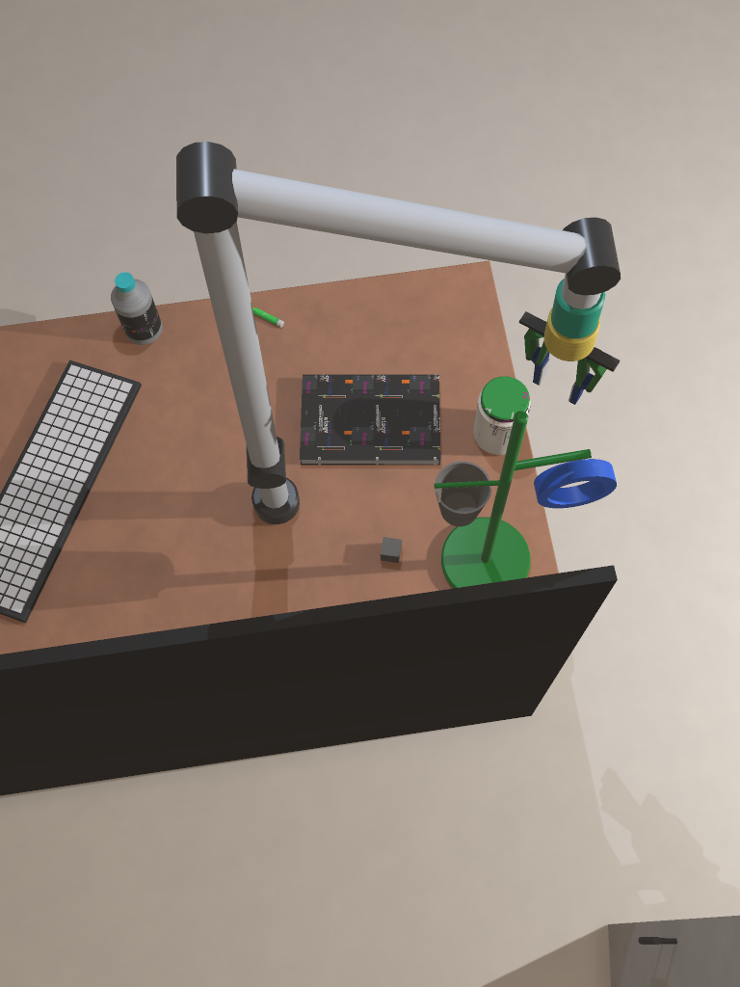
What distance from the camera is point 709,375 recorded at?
2.518 m

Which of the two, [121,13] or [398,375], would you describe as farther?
[121,13]

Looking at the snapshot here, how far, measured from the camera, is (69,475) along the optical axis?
175.4cm

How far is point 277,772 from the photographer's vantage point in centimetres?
219.8

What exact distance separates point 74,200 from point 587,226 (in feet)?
6.257

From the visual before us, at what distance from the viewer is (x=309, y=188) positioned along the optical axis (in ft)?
3.390

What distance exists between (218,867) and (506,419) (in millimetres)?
1088

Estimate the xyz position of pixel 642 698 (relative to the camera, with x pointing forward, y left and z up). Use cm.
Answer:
(224.1, -55.7, -41.9)

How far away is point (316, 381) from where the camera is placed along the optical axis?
1.807m

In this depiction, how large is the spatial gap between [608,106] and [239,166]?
959 millimetres

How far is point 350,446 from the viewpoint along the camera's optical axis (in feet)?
5.778

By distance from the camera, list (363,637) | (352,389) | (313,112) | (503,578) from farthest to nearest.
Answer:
(313,112) > (352,389) > (503,578) > (363,637)

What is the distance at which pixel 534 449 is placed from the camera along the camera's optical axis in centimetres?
245.5

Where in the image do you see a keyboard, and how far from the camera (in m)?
[56,478], 1.753 m

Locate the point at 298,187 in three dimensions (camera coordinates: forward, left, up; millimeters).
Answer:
(1028, 67, 287)

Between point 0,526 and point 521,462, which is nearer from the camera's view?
point 521,462

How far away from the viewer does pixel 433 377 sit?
1806mm

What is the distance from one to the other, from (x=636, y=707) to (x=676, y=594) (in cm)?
26.4
